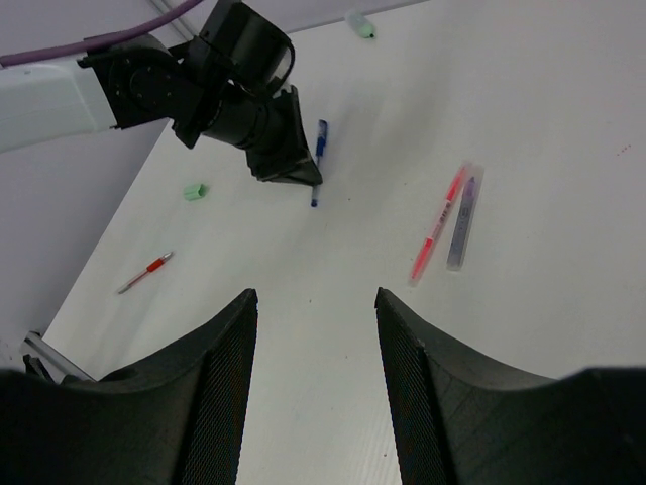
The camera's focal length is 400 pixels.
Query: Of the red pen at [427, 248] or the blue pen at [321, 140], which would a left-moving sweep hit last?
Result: the blue pen
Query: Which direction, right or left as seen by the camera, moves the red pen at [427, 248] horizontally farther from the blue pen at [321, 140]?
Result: right
